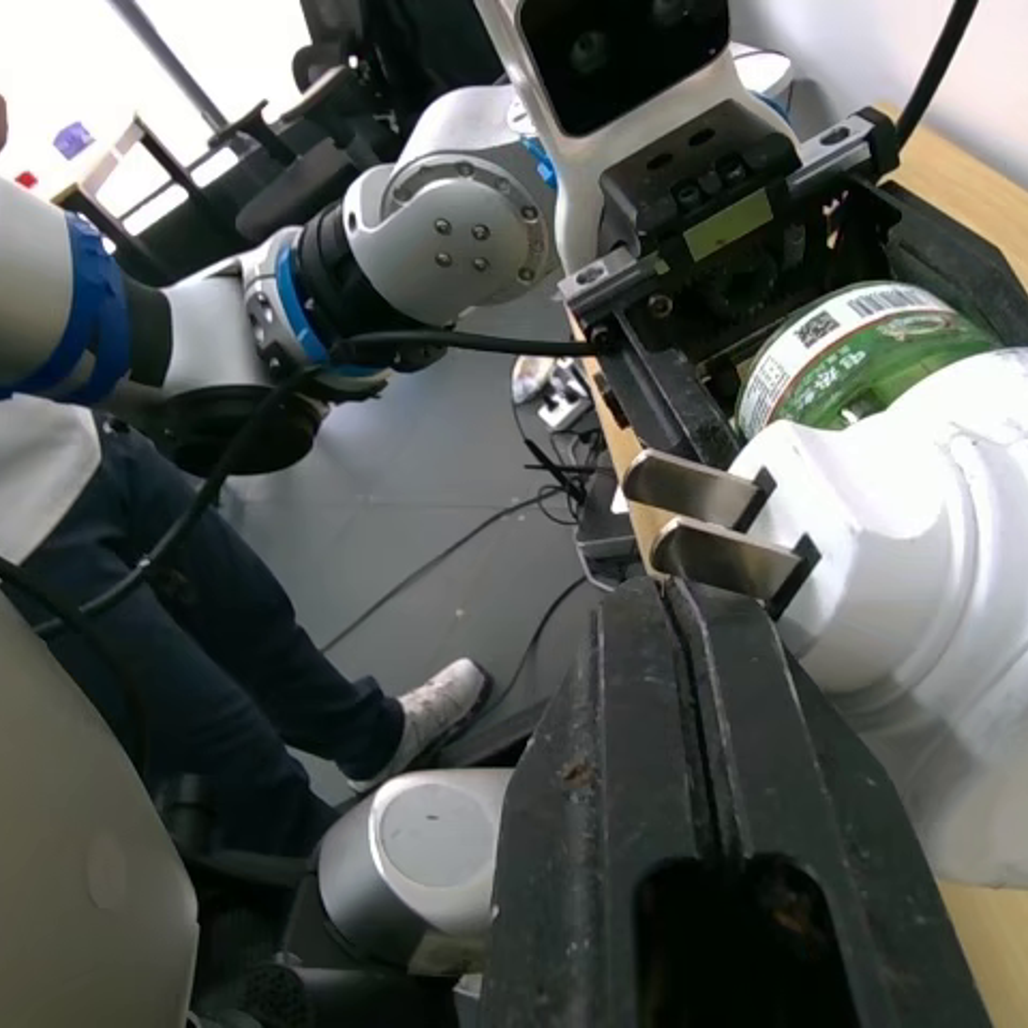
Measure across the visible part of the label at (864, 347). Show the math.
Actual span ~ 3.7 cm
Opposite edges: (738, 414), (946, 304)
Span in pixels = sqrt((946 - 738)**2 + (414 - 304)**2) = 235 px
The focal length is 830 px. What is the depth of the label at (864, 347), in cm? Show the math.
Depth = focal length * actual span / span in pixels = 830 * 3.7 / 235 = 13.1 cm
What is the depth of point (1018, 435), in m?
0.090
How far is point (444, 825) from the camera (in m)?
0.390
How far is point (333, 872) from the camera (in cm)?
38.3
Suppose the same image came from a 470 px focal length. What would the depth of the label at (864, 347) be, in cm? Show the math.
Depth = focal length * actual span / span in pixels = 470 * 3.7 / 235 = 7.4 cm
